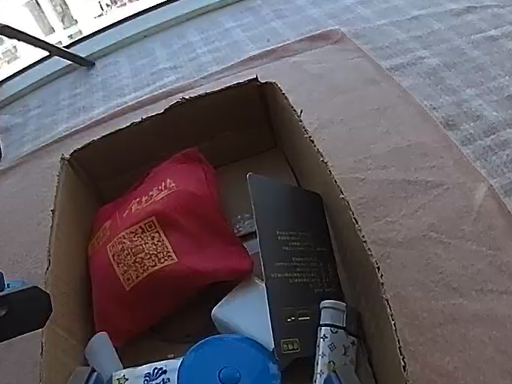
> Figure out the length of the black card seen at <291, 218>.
About 0.095 metres
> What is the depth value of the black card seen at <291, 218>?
About 0.252 metres
